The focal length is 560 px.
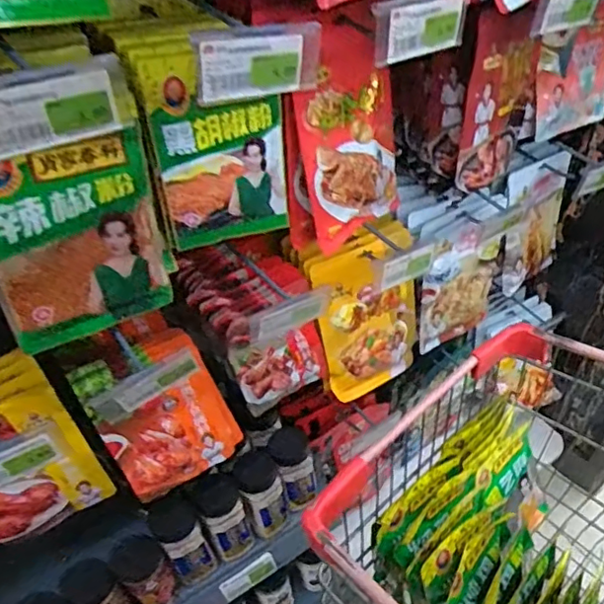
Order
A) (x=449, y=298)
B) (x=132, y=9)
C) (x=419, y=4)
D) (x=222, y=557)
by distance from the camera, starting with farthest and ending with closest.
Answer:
(x=449, y=298) > (x=222, y=557) > (x=132, y=9) > (x=419, y=4)

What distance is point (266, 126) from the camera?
1.932 ft

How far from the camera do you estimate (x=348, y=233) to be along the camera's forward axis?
71.1cm

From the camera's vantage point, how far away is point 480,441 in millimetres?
628

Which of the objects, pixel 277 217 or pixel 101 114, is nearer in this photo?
pixel 101 114

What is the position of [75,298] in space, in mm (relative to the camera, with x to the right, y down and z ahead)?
(-189, 4, 545)

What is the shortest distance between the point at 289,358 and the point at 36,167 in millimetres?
359

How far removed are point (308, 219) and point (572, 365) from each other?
0.763 meters

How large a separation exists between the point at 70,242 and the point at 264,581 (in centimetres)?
54.2

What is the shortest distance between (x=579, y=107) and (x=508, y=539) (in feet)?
2.098

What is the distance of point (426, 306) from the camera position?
2.791ft

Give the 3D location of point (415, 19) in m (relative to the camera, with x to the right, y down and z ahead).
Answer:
(0.101, -0.228, 0.510)

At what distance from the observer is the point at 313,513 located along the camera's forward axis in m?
0.465

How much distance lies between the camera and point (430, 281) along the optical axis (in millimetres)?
830

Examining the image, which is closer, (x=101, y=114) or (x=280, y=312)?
(x=101, y=114)

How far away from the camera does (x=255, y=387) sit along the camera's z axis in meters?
0.739

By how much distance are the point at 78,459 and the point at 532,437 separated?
40.36 inches

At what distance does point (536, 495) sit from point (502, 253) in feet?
1.359

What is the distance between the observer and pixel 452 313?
885 millimetres

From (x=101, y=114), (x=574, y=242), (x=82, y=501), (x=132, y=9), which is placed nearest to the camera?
(x=101, y=114)

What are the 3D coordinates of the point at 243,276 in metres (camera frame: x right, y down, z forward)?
(-0.063, -0.023, 0.721)

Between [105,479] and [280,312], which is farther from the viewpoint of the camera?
[105,479]

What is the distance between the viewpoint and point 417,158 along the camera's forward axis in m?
0.804
